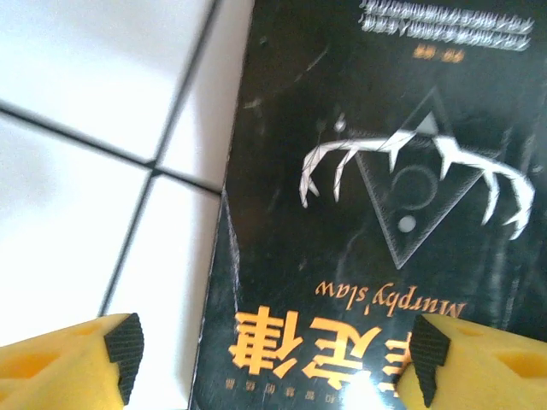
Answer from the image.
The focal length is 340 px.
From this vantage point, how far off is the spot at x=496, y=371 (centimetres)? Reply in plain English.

The depth is 6.2 cm.

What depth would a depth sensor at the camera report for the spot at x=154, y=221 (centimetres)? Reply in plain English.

Close to 13.9 cm.

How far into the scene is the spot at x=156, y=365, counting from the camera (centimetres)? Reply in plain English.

14.5 cm from the camera.

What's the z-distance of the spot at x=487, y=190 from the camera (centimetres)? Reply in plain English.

It's roughly 12.8 cm from the lens.

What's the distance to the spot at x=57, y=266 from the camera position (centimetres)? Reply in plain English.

Somewhere near 12.0 cm.

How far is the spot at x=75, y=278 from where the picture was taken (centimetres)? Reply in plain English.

It's about 12.4 cm away.

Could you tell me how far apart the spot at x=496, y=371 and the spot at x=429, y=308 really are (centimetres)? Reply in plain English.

Straight line: 7.3 cm.

